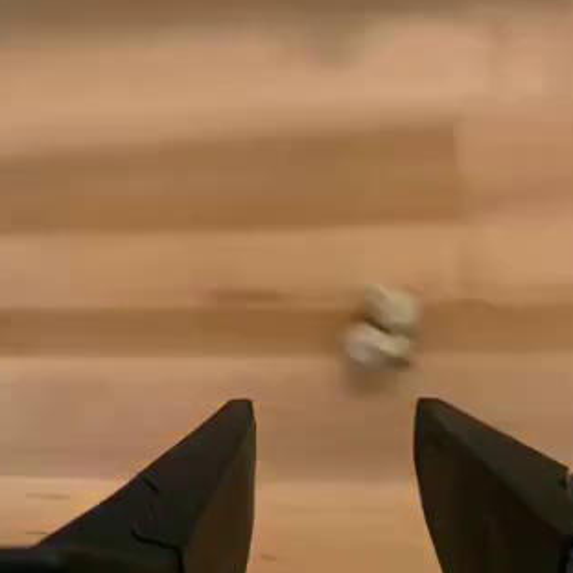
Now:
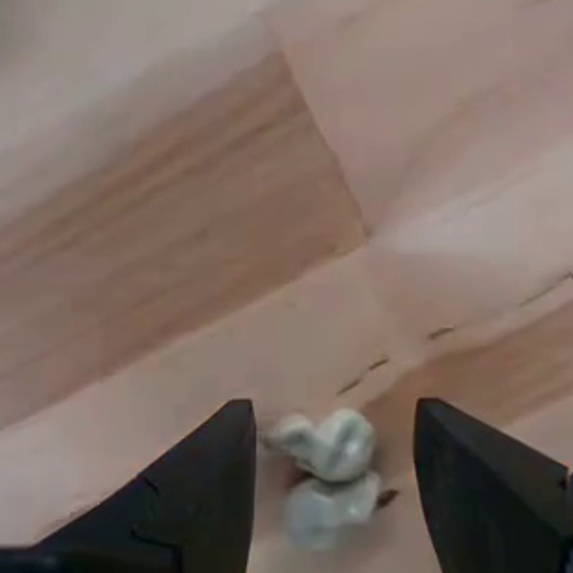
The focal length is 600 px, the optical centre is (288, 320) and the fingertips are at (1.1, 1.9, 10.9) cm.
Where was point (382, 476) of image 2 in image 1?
[413, 343]
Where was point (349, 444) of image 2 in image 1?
[402, 312]
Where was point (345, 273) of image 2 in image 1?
[438, 233]
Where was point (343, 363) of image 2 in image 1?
[410, 276]
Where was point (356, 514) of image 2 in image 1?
[389, 350]
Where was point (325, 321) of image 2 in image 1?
[417, 250]
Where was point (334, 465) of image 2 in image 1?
[391, 316]
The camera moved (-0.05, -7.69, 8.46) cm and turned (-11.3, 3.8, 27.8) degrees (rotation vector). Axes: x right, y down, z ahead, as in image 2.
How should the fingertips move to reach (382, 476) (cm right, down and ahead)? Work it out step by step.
Same point in image 1: (413, 343)
Lens distortion: small
Without the rotation = (413, 343) rotated by (11.3, -3.8, -27.8) degrees = (343, 176)
Shift in y = 176 - 476 = -300 px
Pixels from centre = 176 - 320 = -144 px
Depth = (focal length * move down - pixels from centre * move ahead) / shift = (600 * (-7.69) - (-144) * 8.46) / (-300) = (-4614 - (-1218.24)) / (-300) = -3395.76 / (-300) = 11.3 cm
Right of the camera = (x - centre x) * depth / focal length = (382 - 288) * 11.3 / 600 = 1.8 cm
Down from the camera = (y - centre y) * depth / focal length = (476 - 320) * 11.3 / 600 = 2.9 cm
From the fingertips = (right, down, depth) - fingertips = (1.8, 2.9, 11.3) - (1.1, 1.9, 10.9) = (0.7, 1.0, 0.4) cm
Between the fingers? maybe
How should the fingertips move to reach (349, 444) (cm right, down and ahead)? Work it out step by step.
Same point in image 1: (402, 312)
Lens distortion: small
Without the rotation = (402, 312) rotated by (11.3, -3.8, -27.8) degrees = (320, 153)
Shift in y = 153 - 444 = -291 px
Pixels from centre = 153 - 320 = -167 px
Depth = (focal length * move down - pixels from centre * move ahead) / shift = (600 * (-7.69) - (-167) * 8.46) / (-291) = (-4614 - (-1412.82)) / (-291) = -3201.18 / (-291) = 11.0 cm
Right of the camera = (x - centre x) * depth / focal length = (349 - 288) * 11.0 / 600 = 1.1 cm
Down from the camera = (y - centre y) * depth / focal length = (444 - 320) * 11.0 / 600 = 2.3 cm
From the fingertips = (right, down, depth) - fingertips = (1.1, 2.3, 11.0) - (1.1, 1.9, 10.9) = (0.0, 0.4, 0.1) cm
Between the fingers? yes
